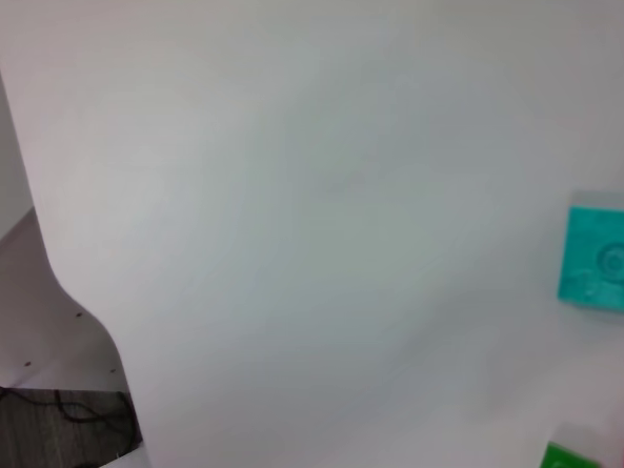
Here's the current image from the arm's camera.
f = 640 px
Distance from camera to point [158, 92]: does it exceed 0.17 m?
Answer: Yes.
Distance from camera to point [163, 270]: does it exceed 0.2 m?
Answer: Yes.
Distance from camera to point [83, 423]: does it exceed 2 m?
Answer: No.
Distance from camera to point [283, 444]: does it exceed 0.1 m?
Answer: Yes.
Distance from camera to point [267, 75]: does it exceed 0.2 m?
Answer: Yes.
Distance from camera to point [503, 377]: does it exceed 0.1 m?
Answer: Yes.
